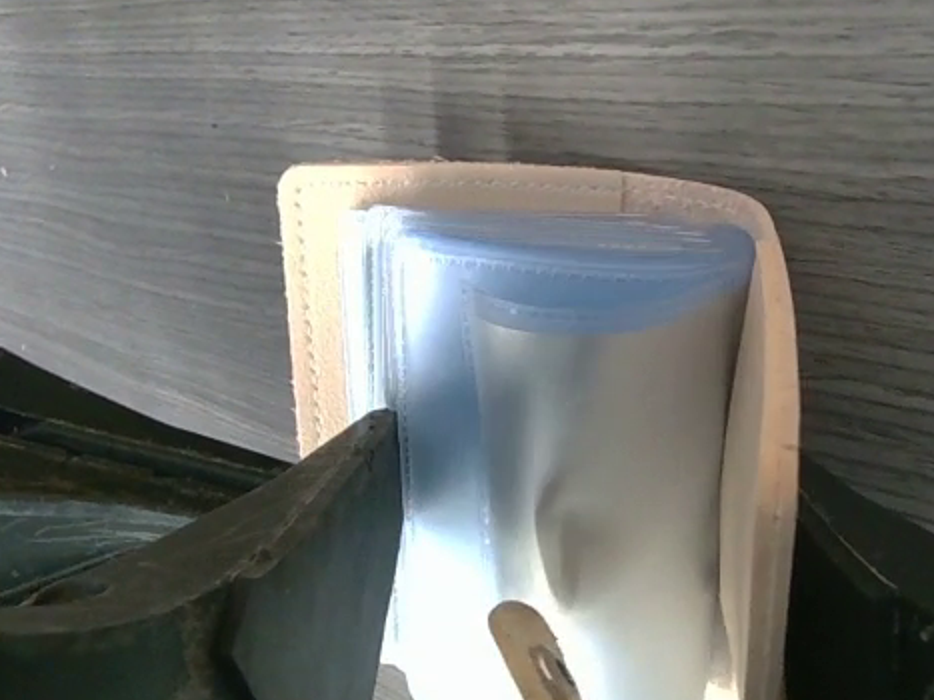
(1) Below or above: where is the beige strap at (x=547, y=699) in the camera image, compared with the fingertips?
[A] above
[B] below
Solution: B
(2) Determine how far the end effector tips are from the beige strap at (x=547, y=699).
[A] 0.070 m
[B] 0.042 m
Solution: B
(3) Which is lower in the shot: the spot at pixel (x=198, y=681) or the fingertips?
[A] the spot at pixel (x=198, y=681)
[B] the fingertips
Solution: A
